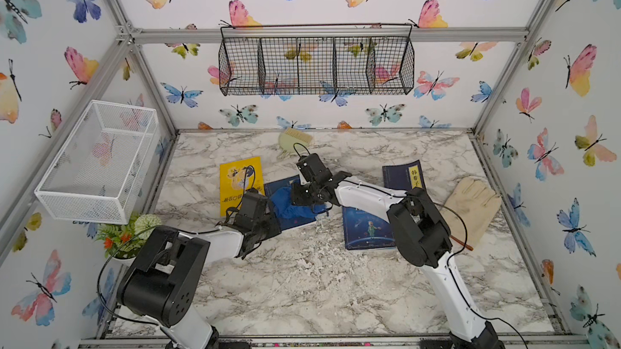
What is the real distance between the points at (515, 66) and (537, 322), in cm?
74.1
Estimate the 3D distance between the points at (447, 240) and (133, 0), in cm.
100.2
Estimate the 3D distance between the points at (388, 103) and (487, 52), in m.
0.35
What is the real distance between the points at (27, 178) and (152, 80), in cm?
55.6
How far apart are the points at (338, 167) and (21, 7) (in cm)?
89.8
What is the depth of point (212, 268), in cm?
89.8
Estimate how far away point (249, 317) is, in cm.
81.7
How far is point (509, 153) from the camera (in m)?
1.09
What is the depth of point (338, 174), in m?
0.80
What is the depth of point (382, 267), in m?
0.90
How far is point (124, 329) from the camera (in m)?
0.80
